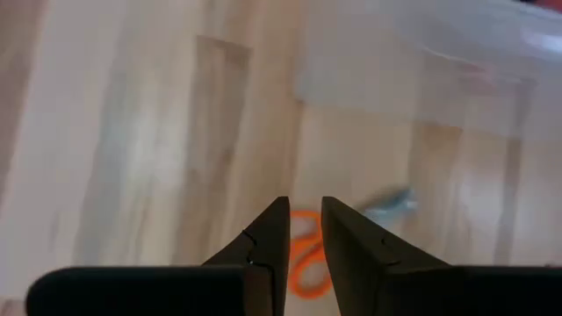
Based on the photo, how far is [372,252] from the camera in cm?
6.4

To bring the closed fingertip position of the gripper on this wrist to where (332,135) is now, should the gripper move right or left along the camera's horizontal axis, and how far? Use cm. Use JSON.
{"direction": "right", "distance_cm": 2.6}

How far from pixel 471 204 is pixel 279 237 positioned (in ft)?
0.739

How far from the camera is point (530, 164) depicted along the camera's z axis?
0.804ft

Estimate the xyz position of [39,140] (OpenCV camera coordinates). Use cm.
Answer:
(-15.0, -1.2, 17.3)

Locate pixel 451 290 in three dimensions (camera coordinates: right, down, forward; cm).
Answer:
(2.3, 1.7, 3.8)

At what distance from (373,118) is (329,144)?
4.1 centimetres

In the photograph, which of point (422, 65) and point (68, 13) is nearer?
point (68, 13)

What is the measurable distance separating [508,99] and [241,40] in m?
0.230

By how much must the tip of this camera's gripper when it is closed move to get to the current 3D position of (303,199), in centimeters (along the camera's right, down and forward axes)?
(0.5, 0.9, 9.5)

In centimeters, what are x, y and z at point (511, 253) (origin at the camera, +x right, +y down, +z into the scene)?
(19.4, 7.9, 23.9)

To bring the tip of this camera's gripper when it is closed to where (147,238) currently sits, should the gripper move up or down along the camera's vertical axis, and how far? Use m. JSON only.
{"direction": "down", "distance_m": 0.031}

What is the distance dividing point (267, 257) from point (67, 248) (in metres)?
0.176

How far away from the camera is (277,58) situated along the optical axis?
0.205 m

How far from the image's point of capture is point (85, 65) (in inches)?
7.06

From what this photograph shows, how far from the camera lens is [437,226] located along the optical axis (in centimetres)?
22.6

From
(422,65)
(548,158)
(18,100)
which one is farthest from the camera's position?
(548,158)

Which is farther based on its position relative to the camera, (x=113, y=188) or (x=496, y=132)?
(x=496, y=132)

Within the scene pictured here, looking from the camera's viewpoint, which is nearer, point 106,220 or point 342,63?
point 106,220

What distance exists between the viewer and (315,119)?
208 mm

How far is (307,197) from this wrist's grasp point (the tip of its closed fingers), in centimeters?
9.6

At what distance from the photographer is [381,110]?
0.219 metres

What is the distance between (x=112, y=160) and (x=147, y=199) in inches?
1.30

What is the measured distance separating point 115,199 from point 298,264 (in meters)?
0.129

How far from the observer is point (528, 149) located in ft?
0.804

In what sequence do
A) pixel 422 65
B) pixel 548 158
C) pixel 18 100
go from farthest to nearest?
pixel 548 158, pixel 422 65, pixel 18 100

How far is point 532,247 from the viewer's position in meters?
0.243
